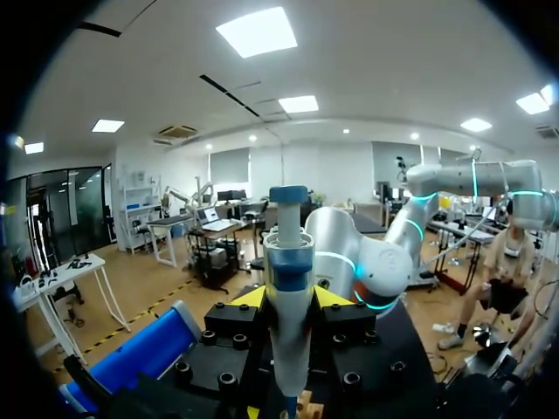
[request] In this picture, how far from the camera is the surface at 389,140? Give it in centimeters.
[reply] Roughly 433.9 centimeters
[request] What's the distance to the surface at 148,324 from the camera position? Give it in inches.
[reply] Roughly 47.7 inches
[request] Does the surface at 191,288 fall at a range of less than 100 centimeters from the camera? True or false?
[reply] False
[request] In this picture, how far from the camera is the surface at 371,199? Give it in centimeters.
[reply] Roughly 499.1 centimeters
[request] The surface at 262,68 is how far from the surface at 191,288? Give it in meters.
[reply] Roughly 2.830 meters
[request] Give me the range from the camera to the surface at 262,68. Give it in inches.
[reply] Roughly 63.3 inches
